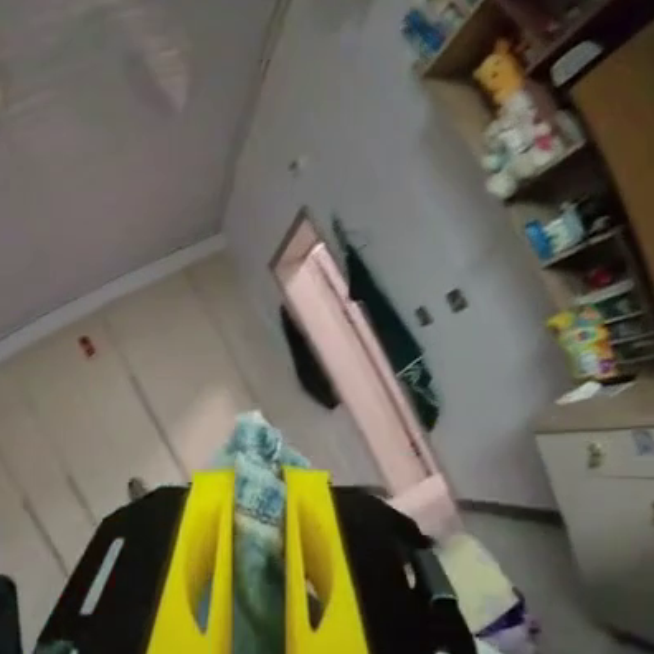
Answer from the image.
Can you tell how far the spot at (5, 369) is from the camera in centimeters? Tell me briefly. It's 351 cm away.
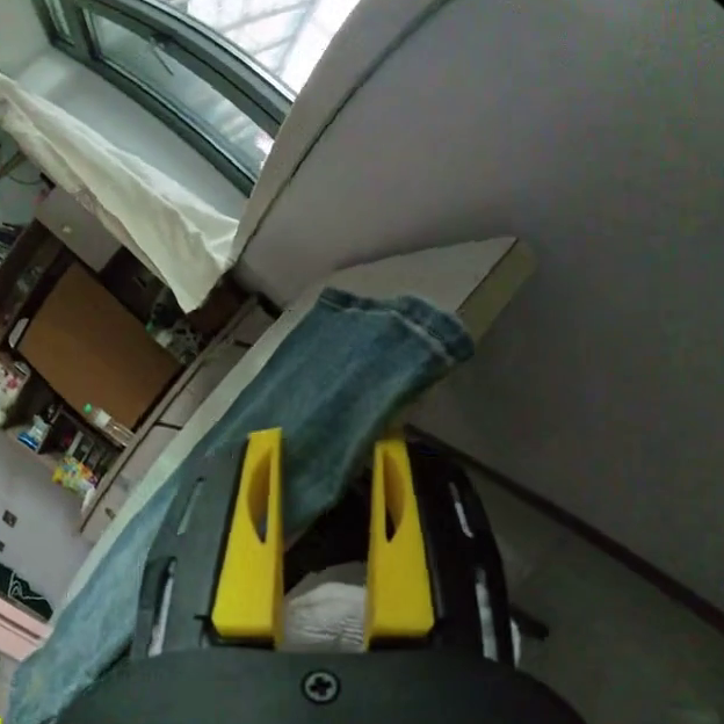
Can you tell how far the spot at (70, 525) is from the camera in centimeters? Tell me briefly. It's 149 cm away.
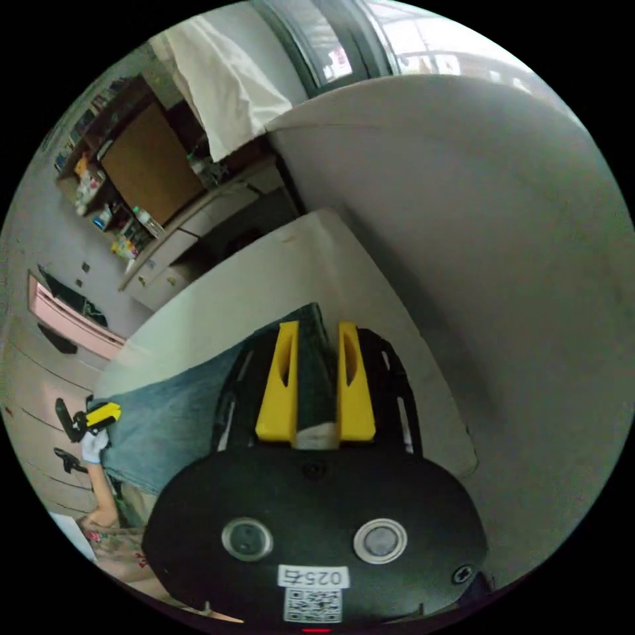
Can you tell how far the spot at (296, 260) is from the camera in centimeters? Tell me briefly. It's 28 cm away.
